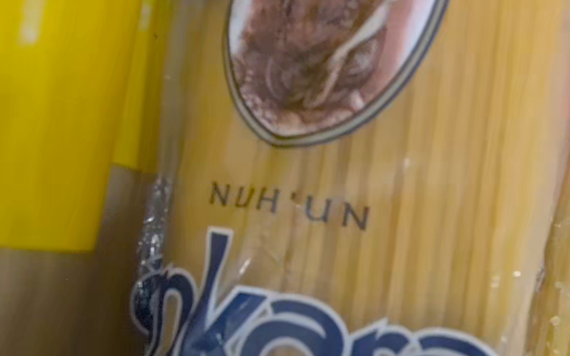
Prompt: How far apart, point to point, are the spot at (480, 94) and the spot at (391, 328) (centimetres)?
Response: Around 3.4 centimetres

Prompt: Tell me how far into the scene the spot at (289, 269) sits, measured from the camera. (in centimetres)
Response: Around 6.3 centimetres

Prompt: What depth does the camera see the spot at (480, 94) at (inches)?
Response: Around 2.5 inches

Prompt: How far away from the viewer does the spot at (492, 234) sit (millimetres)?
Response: Around 64 millimetres

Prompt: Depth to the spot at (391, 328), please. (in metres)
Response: Around 0.062 metres

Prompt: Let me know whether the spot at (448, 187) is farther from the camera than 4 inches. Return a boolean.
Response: False

